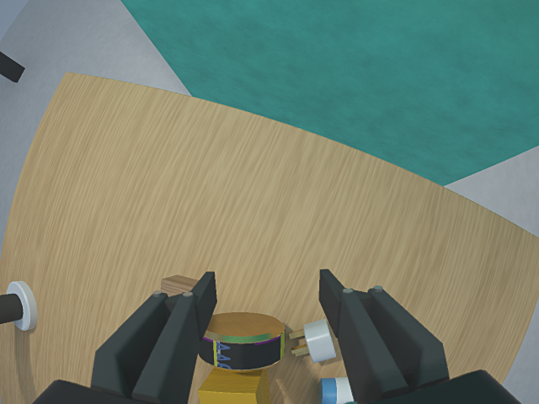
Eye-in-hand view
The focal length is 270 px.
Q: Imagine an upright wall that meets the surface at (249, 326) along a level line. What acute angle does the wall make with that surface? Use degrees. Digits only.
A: 0
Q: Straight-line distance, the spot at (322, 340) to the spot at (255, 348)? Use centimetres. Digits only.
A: 6.9
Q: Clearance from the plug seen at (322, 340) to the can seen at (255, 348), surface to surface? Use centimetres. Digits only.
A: 0.7
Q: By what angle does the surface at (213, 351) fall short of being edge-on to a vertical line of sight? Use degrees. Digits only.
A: 68
